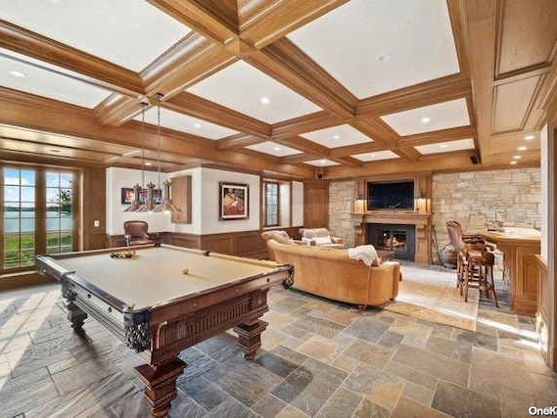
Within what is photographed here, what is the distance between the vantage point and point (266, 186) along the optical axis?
25.7 ft

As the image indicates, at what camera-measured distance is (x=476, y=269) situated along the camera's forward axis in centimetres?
423

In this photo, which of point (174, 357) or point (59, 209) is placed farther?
point (59, 209)

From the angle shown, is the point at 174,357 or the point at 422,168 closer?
the point at 174,357

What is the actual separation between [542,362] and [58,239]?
7.89m

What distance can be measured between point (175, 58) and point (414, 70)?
2265 millimetres

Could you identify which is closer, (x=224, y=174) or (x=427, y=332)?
(x=427, y=332)

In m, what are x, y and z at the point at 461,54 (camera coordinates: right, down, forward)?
(1.55, -1.31, 2.11)

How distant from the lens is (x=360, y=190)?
25.8 feet

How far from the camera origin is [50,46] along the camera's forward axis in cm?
218

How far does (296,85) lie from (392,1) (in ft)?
3.50

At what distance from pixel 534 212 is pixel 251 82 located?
6724 mm

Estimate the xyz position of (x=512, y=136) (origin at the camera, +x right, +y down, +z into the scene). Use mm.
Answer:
(3298, -1020, 3476)

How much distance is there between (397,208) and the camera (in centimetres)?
736

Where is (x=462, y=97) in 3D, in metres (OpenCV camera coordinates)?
(2.06, -1.24, 2.78)

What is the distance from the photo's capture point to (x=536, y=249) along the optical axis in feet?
10.6

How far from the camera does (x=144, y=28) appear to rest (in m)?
1.99

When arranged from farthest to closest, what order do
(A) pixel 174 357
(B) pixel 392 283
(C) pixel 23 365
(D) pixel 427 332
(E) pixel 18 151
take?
1. (E) pixel 18 151
2. (B) pixel 392 283
3. (D) pixel 427 332
4. (C) pixel 23 365
5. (A) pixel 174 357

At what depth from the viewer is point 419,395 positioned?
198cm

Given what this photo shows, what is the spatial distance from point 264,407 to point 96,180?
6.00 m

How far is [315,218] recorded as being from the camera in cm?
873

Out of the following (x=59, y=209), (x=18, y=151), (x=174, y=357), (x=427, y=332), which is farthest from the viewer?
(x=59, y=209)

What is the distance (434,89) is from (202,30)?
2.38 meters
